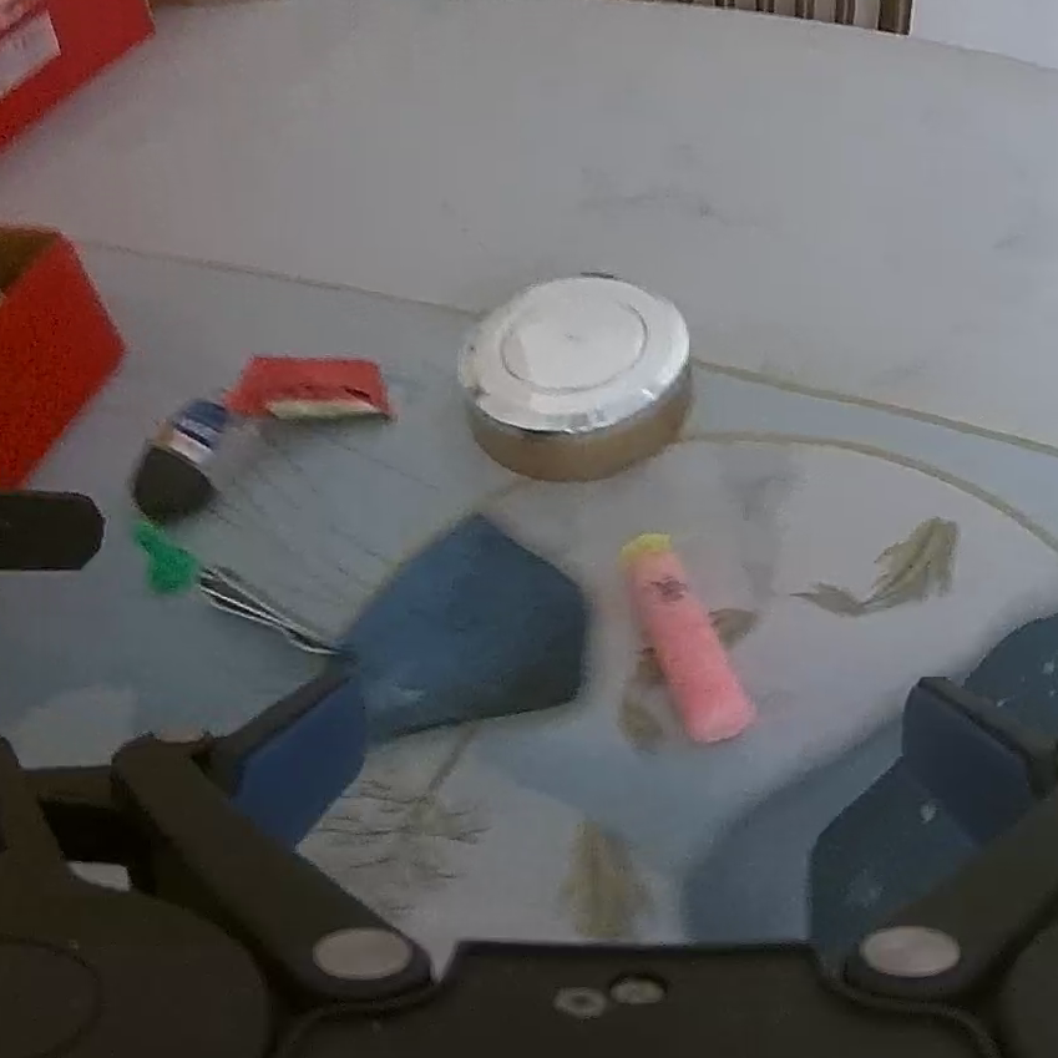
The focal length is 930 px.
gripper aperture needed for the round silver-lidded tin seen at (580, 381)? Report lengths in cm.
Around 7.2 cm, I'd say.
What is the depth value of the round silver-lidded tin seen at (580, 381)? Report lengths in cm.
Looks like 28.7 cm.
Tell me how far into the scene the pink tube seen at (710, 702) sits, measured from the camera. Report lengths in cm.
That's 22.7 cm.
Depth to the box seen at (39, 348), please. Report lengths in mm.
The box seen at (39, 348) sits about 308 mm away.
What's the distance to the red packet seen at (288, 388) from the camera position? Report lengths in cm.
Maybe 30.5 cm.
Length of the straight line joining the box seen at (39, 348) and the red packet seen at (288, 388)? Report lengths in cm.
That's roughly 11.7 cm.
